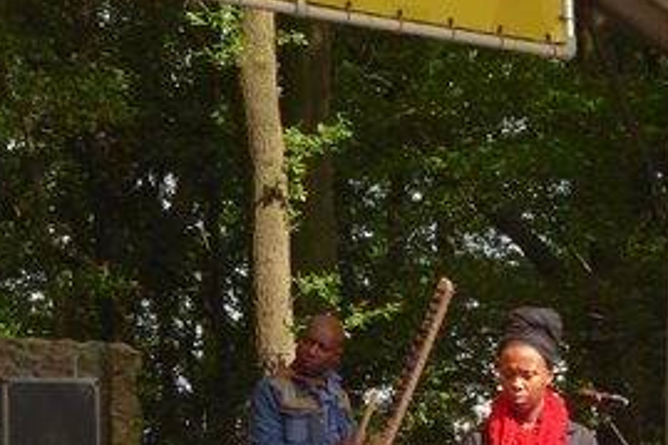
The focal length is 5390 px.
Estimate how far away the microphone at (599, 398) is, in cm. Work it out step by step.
Edge pixels: (576, 394), (629, 403)
Physical size across the view ≈ 17.3 cm
Size in pixels = √((629 - 576)² + (403 - 394)²) = 54 px
Distance = focal length × physical size / size in pixels = 5390 × 17.3 / 54 = 1726.8 cm
